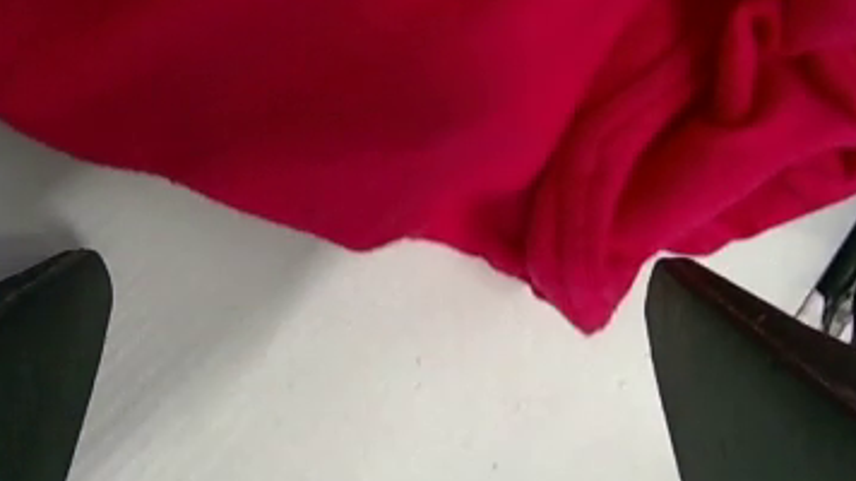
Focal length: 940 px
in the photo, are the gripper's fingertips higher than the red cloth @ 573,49 No
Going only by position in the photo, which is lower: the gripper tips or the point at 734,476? The point at 734,476
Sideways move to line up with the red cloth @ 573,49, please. Right 35 millimetres
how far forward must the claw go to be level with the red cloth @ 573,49 46 millimetres
